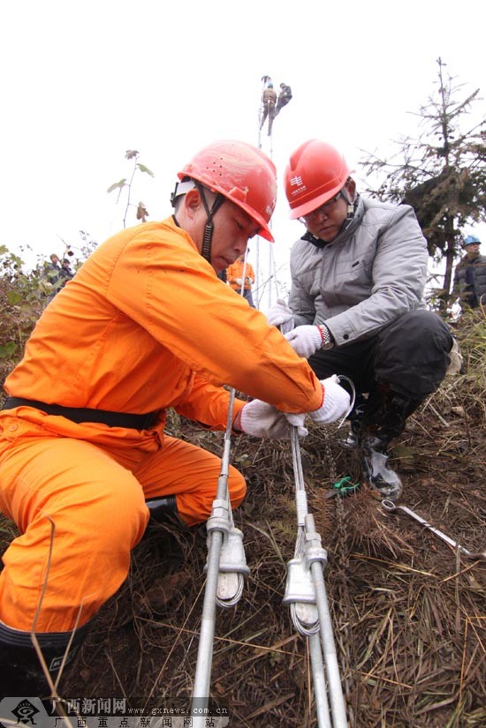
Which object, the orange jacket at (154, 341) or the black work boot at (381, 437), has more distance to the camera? the black work boot
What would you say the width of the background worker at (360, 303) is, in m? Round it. That'd be about 0.5 m.
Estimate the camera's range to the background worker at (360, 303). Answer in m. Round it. 1.6 m or so.
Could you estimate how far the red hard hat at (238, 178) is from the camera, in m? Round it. Approximately 1.3 m.
